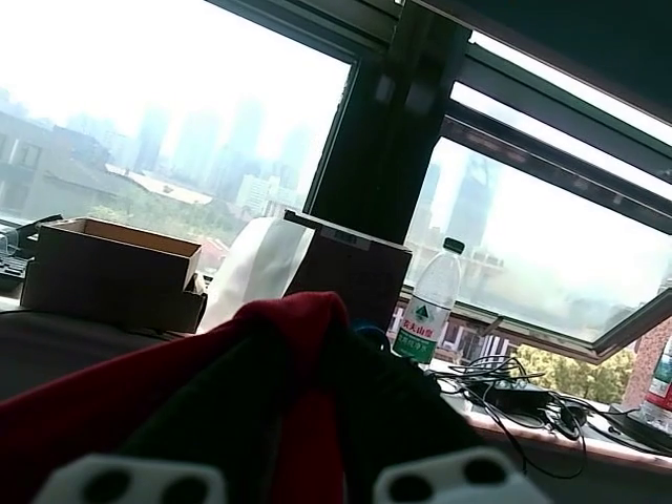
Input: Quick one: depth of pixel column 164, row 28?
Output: 0.892 m
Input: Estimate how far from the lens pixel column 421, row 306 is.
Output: 0.792 m
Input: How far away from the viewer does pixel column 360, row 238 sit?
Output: 0.703 m
